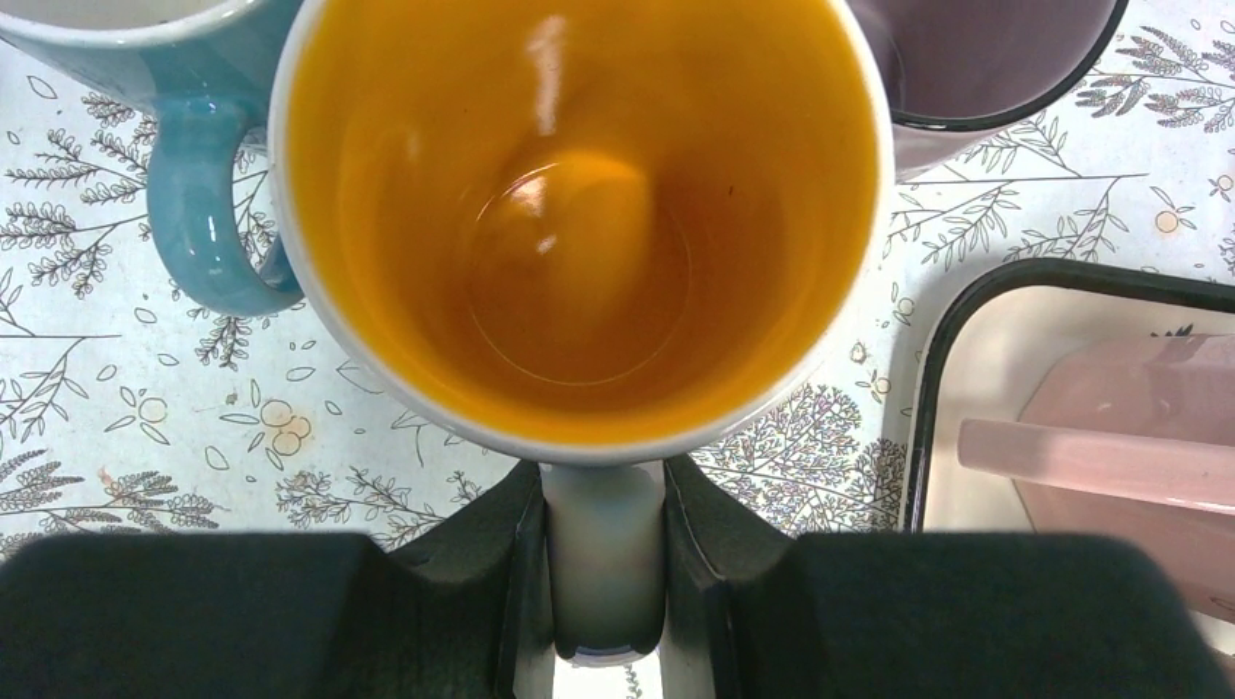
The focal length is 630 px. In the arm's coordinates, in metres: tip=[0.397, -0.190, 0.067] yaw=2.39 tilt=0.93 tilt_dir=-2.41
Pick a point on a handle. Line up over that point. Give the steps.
Handle: pixel (203, 123)
Spot straight below the gripper: (611, 434)
Gap right in the image ≈ -0.079 m
Gap up in the image ≈ 0.061 m
Image right, in the arm's axes = (cos(yaw), sin(yaw)) = (cos(2.39), sin(2.39)) = (-0.731, 0.683)
Image up, in the arm's axes = (-sin(yaw), cos(yaw)) = (-0.683, -0.731)
Move = gap right × image right + gap up × image up = -0.079 × (-0.731, 0.683) + 0.061 × (-0.683, -0.731) = (0.016, -0.099) m
Target = tip + move = (0.397, -0.190) + (0.016, -0.099) = (0.413, -0.289) m
Length of the move = √(0.016² + (-0.099)²) = 0.100 m
Lined up already (within 0.02 m)? 0.100 ≥ 0.02, so no
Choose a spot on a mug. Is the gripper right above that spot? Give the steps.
Mug: pixel (178, 54)
Spot straight below the gripper: (611, 434)
Gap right in the image ≈ -0.076 m
Gap up in the image ≈ 0.066 m
Image right, in the arm's axes = (cos(yaw), sin(yaw)) = (cos(2.39), sin(2.39)) = (-0.731, 0.683)
Image up, in the arm's axes = (-sin(yaw), cos(yaw)) = (-0.683, -0.731)
Move = gap right × image right + gap up × image up = -0.076 × (-0.731, 0.683) + 0.066 × (-0.683, -0.731) = (0.010, -0.100) m
Target = tip + move = (0.397, -0.190) + (0.010, -0.100) = (0.407, -0.290) m
Length of the move = √(0.010² + (-0.100)²) = 0.100 m
Lined up (within 0.02 m)? 0.100 ≥ 0.02, so no
